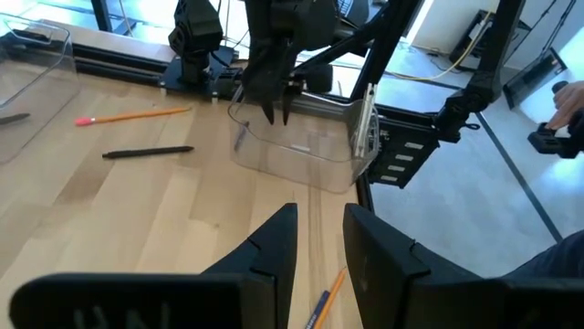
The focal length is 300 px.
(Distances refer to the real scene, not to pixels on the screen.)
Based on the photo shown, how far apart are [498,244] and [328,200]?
1.60 metres

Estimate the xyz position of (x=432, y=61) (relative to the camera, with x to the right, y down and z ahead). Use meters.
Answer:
(1.603, -1.228, 3.429)

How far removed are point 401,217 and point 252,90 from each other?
1.41 meters

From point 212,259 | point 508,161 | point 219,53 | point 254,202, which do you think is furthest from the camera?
point 508,161

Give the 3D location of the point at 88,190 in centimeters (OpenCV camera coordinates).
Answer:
(-31.6, 3.6, 44.7)

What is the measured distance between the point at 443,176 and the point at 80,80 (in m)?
1.97

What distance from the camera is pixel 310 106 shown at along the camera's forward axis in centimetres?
69.1

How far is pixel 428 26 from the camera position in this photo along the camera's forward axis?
3.40 meters

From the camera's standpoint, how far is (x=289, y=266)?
3.11 inches

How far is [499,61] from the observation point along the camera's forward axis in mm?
608

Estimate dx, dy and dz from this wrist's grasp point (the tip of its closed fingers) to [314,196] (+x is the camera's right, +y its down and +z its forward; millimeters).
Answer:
(25, 33, 426)

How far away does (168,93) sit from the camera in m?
0.64

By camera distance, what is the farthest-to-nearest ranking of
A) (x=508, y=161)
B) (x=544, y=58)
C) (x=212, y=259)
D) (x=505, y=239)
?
(x=544, y=58)
(x=508, y=161)
(x=505, y=239)
(x=212, y=259)

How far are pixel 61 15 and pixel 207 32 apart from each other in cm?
265.8

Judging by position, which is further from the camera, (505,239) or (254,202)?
(505,239)

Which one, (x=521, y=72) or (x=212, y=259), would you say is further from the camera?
(x=521, y=72)

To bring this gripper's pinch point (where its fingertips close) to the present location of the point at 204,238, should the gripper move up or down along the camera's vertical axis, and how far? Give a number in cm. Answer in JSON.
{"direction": "down", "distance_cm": 8.8}

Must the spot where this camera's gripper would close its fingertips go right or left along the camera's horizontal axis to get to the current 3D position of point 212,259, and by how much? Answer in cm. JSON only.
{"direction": "left", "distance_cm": 12.8}

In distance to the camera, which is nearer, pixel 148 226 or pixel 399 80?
pixel 148 226

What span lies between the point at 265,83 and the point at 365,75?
28.8 cm

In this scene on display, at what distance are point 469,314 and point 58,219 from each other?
51.3 cm

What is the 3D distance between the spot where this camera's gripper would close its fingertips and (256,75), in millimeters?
346

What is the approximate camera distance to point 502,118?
2.71 meters

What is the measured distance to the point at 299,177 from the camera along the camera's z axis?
541 mm

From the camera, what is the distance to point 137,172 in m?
0.49

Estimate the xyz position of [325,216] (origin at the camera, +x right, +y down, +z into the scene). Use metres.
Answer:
(0.053, 0.085, 0.512)

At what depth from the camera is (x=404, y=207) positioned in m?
1.68
